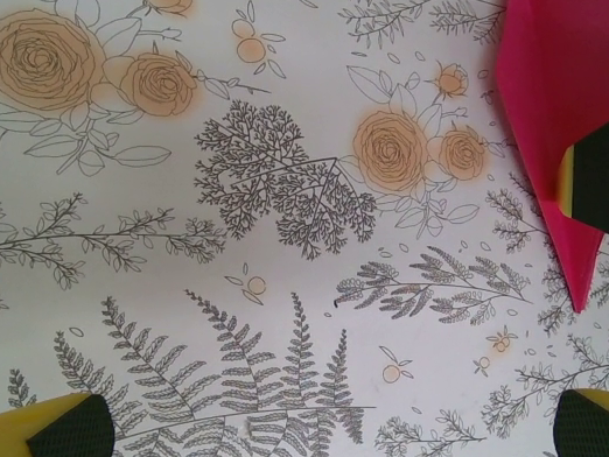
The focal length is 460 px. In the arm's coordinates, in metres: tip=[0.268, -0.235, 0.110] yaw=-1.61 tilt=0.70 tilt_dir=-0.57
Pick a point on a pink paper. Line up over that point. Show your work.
Pink paper: pixel (578, 18)
Spot straight below the gripper: (238, 362)
Gap right in the picture: about 0.188 m
Gap up in the picture: about 0.183 m
Picture right, in the arm's axes = (cos(yaw), sin(yaw)) = (cos(-1.61), sin(-1.61)) = (-0.039, -0.999)
Picture up, in the arm's axes = (-sin(yaw), cos(yaw)) = (0.999, -0.039)
Move = gap right * picture right + gap up * picture up = 0.188 * (-0.039, -0.999) + 0.183 * (0.999, -0.039) = (0.175, -0.195) m
Target = tip + move = (0.268, -0.235) + (0.175, -0.195) = (0.443, -0.430) m
Distance to move = sqrt(0.175^2 + (-0.195)^2) = 0.262 m
Lined up to begin with (within 0.02 m)? 0.262 >= 0.02, so no
